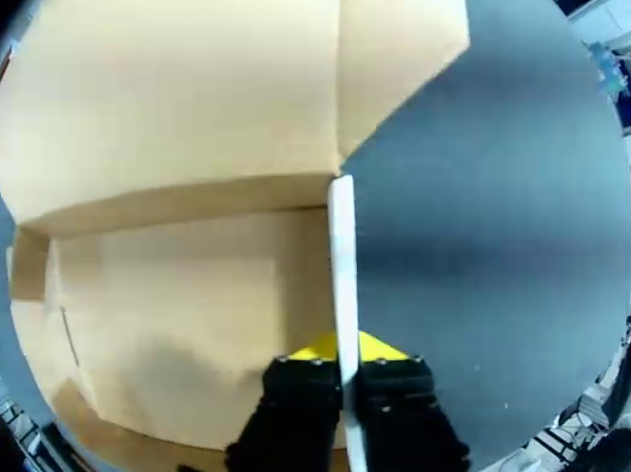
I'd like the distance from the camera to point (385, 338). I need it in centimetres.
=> about 11 cm
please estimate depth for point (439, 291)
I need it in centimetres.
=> about 11 cm
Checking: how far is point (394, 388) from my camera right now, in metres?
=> about 0.06 m
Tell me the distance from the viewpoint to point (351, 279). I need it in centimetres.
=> about 7 cm
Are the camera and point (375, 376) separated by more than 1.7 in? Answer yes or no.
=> yes
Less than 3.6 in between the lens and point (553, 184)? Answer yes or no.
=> no
